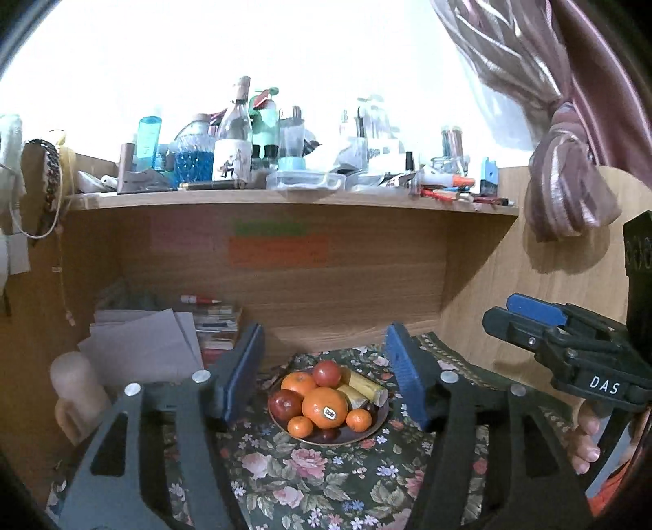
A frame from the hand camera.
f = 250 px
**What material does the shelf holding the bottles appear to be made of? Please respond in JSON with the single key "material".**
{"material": "wood"}

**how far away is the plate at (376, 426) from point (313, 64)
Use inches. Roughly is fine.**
28

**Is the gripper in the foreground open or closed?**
It is open.

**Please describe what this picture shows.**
The picture shows an open gripper facing a plate of fruit on a dark floral cloth, with a cluttered shelf of bottles above, papers to the left, and a hand beside a second device to the right.

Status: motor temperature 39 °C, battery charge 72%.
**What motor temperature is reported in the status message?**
39 °C

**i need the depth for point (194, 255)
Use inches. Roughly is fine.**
18

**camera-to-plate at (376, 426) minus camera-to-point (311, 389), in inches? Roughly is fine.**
-2

